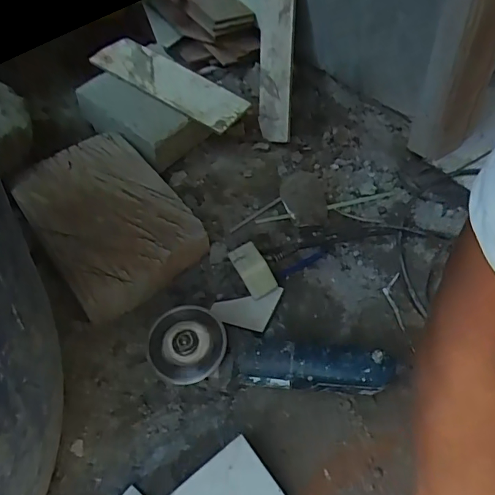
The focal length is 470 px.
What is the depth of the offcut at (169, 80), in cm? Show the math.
Opposite edges: (105, 46), (237, 119)
Physical span ≈ 28.1 cm
Apparent span = √((237 - 105)² + (119 - 46)²) = 151 px
Distance from the camera = focal length · physical span / apparent span = 470 · 28.1 / 151 = 87.5 cm
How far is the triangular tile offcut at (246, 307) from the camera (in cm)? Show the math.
Opposite edges: (209, 311), (282, 294)
Physical span ≈ 10.6 cm
Apparent span = √((282 - 209)² + (311 - 294)²) = 75 px
Distance from the camera = focal length · physical span / apparent span = 470 · 10.6 / 75 = 66.4 cm
